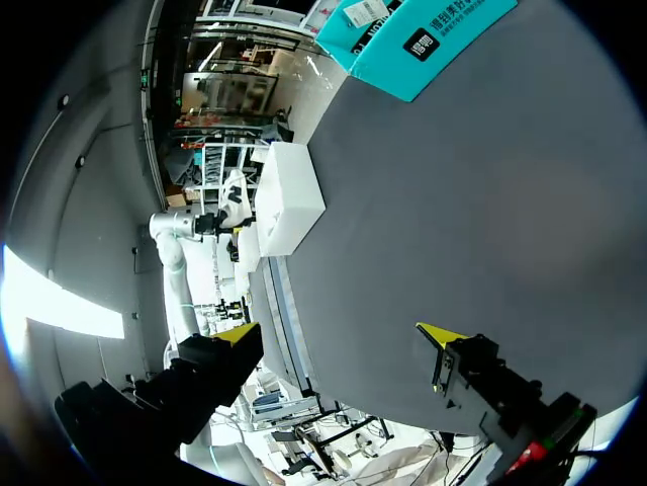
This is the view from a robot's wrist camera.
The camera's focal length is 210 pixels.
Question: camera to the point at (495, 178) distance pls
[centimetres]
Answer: 23.8 centimetres

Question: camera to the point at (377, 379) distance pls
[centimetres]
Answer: 49.5 centimetres

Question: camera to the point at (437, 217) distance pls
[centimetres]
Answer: 33.9 centimetres

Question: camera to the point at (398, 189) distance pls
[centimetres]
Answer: 40.7 centimetres

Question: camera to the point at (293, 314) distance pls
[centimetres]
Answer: 101.1 centimetres

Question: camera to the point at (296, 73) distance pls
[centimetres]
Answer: 285.7 centimetres

